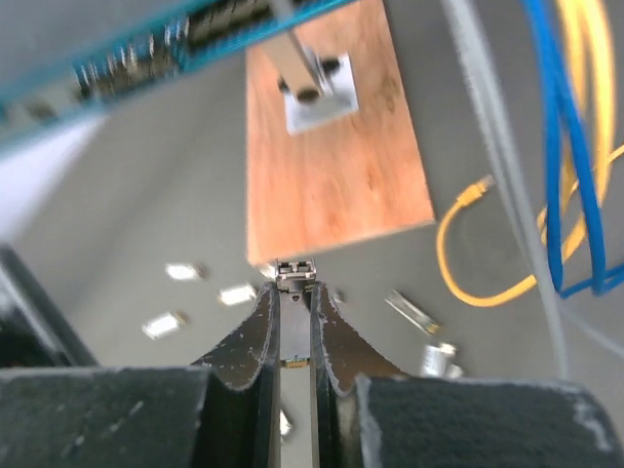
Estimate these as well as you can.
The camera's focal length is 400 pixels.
**In this image, is the sockets seen at column 135, row 69 over 33 centimetres away from the camera?
1: Yes
2: No**
2

**How far away from the viewer does the spot at column 422, row 360 sit?
1: 18.8 centimetres
2: 76.2 centimetres
3: 37.9 centimetres**
3

**what's the gap in depth from the small metal plug seen at column 295, row 274 to the spot at column 408, row 293
1: 6.2 centimetres
2: 26.9 centimetres
3: 10.1 centimetres
4: 16.5 centimetres**
2

**Could you estimate how far the spot at column 388, row 144 is from the camera?
1: 47.1 centimetres
2: 27.0 centimetres
3: 143.9 centimetres
4: 82.4 centimetres**
1

**distance camera the spot at column 290, row 65
1: 43.3 centimetres
2: 19.1 centimetres
3: 12.6 centimetres
4: 28.7 centimetres**
1

**How far is the spot at column 496, row 47 from me, looking through this camera?
1: 10.5 centimetres
2: 22.2 centimetres
3: 47.1 centimetres**
3

